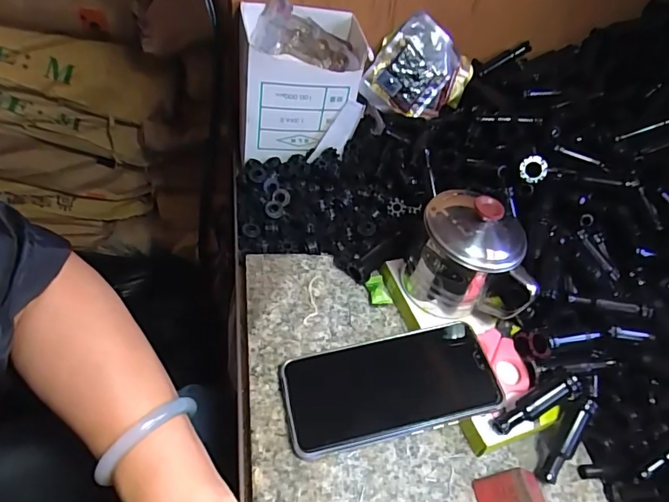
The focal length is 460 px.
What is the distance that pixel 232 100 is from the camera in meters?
0.959

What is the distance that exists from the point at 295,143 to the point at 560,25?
369 mm

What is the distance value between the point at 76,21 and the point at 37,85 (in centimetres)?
17.4

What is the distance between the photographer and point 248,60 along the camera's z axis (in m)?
0.428

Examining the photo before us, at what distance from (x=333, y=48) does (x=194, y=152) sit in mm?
717

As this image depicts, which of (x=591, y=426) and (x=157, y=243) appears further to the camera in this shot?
(x=157, y=243)

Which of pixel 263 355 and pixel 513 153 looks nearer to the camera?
pixel 263 355

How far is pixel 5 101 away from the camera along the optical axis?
99.5 centimetres

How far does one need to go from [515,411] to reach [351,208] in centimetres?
24.4

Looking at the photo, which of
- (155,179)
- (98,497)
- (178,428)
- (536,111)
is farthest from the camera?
(155,179)

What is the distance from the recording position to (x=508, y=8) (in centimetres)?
55.4

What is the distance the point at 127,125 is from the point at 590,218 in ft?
3.093

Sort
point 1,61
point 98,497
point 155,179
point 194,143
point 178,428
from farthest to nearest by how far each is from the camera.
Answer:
point 155,179
point 194,143
point 1,61
point 98,497
point 178,428

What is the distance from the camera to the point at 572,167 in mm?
451

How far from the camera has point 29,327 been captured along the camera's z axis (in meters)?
0.297

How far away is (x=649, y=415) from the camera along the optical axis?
1.156 feet

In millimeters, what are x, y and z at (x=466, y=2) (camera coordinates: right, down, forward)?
(153, -288, 537)

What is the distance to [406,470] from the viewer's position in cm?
33.0

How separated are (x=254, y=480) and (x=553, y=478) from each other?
0.214 metres

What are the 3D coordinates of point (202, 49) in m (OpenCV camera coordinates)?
(-0.243, -0.370, 0.853)

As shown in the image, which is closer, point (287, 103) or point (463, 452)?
point (463, 452)

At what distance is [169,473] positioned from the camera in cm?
27.1

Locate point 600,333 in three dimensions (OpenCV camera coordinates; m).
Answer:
(0.210, 0.065, 0.365)
